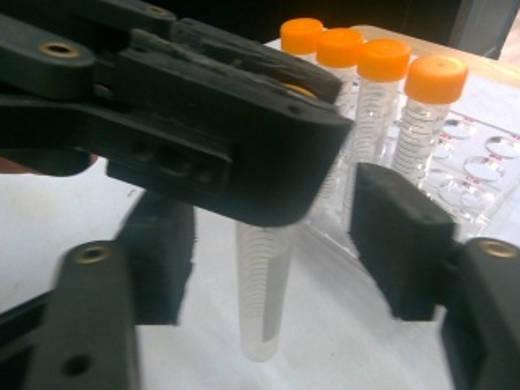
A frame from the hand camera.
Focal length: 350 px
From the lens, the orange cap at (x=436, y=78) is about 13 cm away.
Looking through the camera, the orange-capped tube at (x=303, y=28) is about 17 cm away.
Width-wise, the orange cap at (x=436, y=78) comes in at 2 cm.
